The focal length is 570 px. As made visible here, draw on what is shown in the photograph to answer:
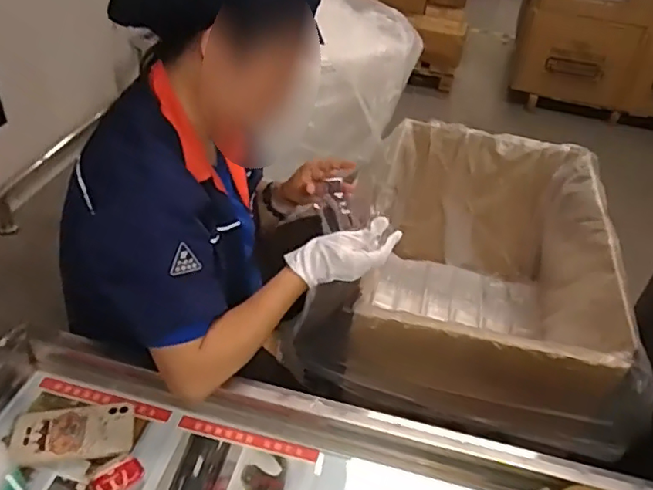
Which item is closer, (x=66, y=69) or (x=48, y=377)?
(x=48, y=377)

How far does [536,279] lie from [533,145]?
14.80 inches

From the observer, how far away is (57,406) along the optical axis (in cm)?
80.3

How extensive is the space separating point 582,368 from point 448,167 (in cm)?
60.9

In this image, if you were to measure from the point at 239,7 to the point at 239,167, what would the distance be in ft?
0.920

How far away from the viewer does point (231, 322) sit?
0.768 metres

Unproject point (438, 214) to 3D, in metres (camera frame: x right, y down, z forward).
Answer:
(0.265, -0.071, 1.353)

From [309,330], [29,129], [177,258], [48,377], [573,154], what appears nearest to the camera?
[177,258]

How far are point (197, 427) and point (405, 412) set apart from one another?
14.55 inches

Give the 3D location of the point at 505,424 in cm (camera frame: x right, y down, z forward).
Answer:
(30.3, 30.3, 95.7)

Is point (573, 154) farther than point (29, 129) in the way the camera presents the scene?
No

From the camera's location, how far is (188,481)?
29.06 inches

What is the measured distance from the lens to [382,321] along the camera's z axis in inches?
32.55

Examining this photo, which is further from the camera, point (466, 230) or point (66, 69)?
point (66, 69)

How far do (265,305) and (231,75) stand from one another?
31.3 cm

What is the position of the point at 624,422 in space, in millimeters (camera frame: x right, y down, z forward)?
(461, 275, 875)

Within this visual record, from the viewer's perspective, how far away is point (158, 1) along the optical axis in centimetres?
79.1

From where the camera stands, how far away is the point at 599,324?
948mm

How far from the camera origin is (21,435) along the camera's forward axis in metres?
0.740

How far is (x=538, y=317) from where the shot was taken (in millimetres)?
1322

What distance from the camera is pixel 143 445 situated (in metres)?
0.766

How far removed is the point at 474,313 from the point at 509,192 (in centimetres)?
29.0

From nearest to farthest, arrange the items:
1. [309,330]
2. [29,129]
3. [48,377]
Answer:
[48,377] < [309,330] < [29,129]
